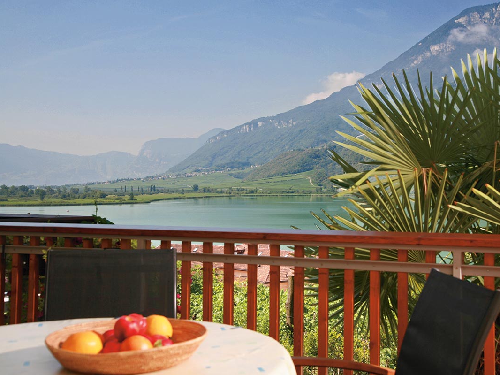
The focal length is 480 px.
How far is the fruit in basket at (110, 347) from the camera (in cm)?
98.8
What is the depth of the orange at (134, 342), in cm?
97.9
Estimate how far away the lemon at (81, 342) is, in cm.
99.2
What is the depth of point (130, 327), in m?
1.017
